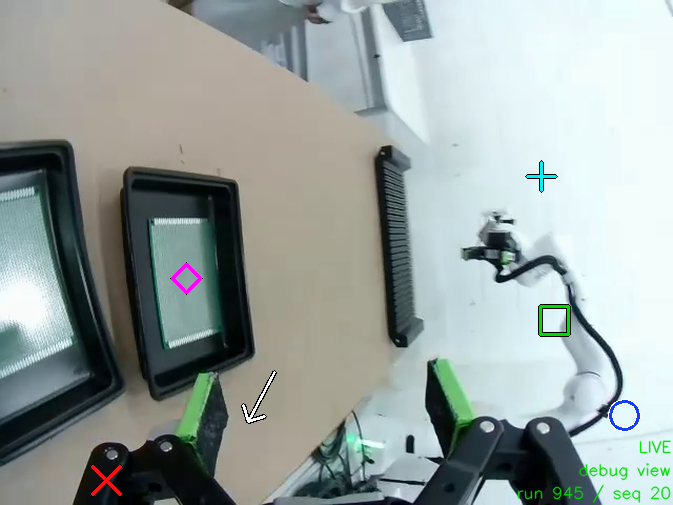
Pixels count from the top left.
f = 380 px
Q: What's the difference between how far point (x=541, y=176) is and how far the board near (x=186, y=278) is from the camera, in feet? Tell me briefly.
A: Looks like 4.7 ft.
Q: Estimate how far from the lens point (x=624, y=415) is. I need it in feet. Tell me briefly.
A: 5.0 ft from the camera.
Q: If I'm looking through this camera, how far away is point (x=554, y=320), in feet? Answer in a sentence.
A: Point (x=554, y=320) sits about 5.8 ft away.
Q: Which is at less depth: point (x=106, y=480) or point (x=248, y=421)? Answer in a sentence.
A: Point (x=106, y=480) is closer to the camera.
